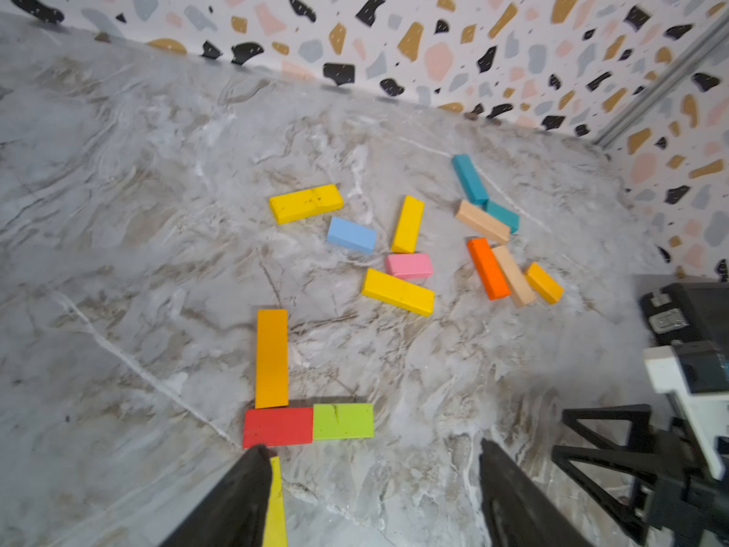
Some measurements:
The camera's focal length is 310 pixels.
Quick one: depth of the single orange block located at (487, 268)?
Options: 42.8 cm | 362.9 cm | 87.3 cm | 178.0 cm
42.8 cm
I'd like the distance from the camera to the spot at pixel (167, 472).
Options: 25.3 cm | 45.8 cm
25.3 cm
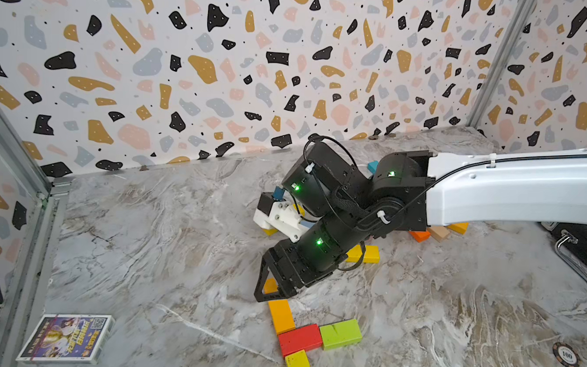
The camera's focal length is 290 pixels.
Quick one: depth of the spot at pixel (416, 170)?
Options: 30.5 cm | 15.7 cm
30.5 cm
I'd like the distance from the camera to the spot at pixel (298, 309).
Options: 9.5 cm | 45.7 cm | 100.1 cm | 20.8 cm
45.7 cm
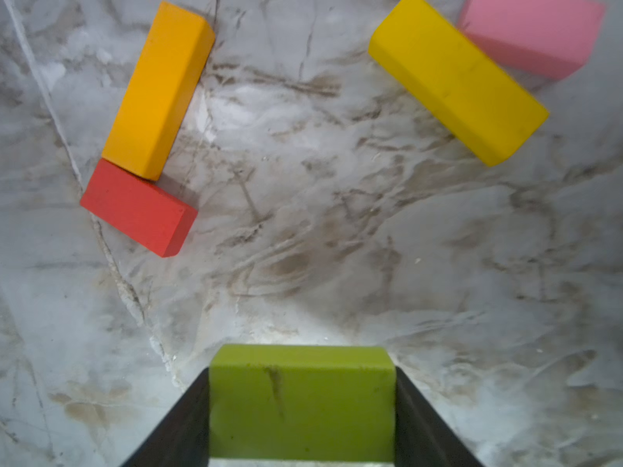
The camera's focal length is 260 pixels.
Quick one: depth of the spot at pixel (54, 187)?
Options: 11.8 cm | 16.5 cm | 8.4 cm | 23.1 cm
16.5 cm
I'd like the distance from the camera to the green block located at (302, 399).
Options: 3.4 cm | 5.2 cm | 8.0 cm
8.0 cm
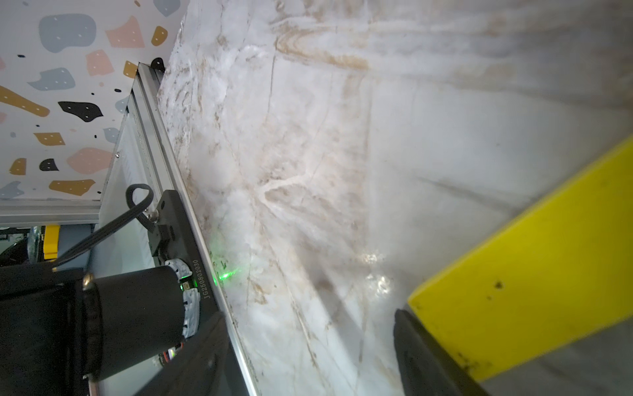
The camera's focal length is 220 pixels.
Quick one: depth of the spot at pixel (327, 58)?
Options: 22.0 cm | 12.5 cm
12.5 cm
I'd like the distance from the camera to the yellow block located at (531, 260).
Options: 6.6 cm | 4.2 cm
6.6 cm
